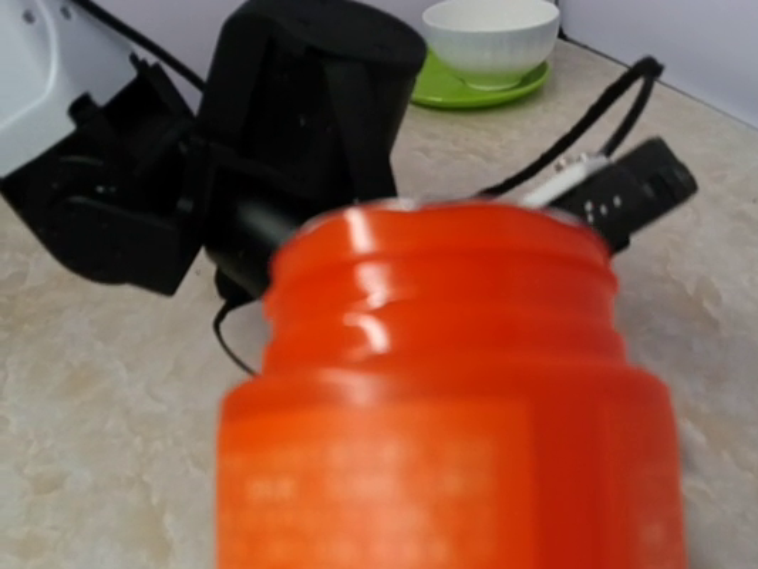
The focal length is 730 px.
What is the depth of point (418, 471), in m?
0.061
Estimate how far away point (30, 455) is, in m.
0.336
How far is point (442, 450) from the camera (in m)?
0.061
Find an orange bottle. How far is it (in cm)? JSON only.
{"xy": [455, 470], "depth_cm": 6.1}
